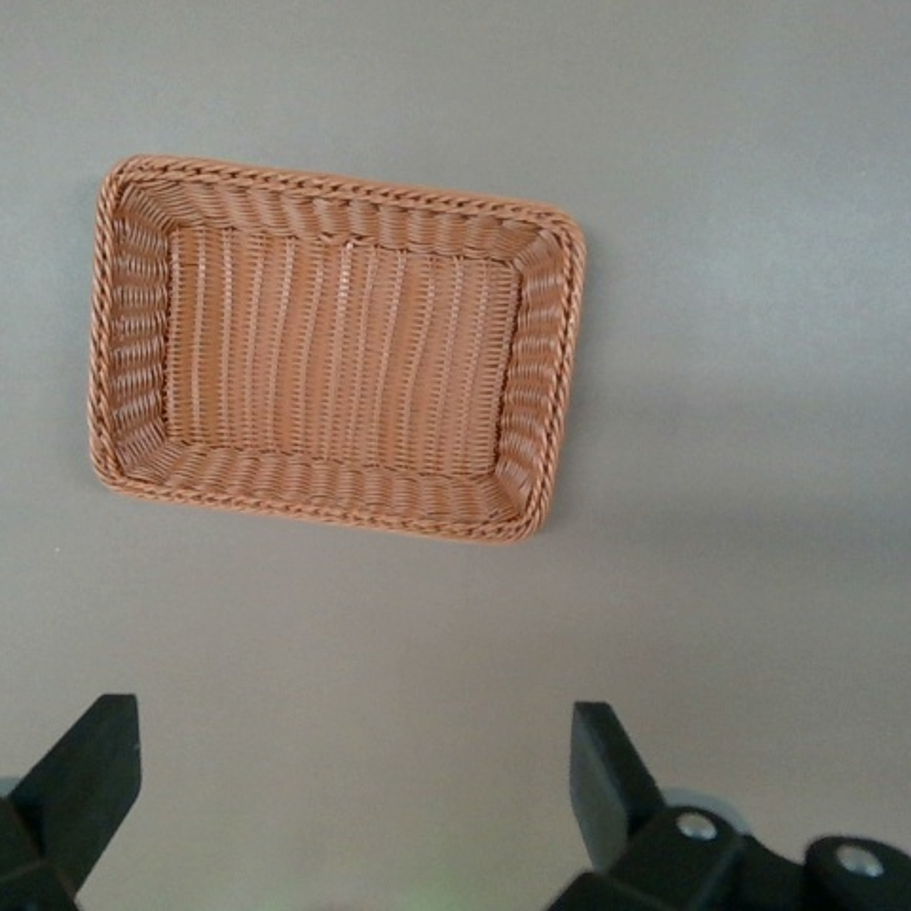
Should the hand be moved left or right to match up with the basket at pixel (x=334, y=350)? left
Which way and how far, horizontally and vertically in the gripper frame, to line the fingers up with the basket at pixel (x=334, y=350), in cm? left: 4.4 / up: 11.5
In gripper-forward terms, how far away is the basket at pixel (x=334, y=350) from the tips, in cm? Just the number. 43.2
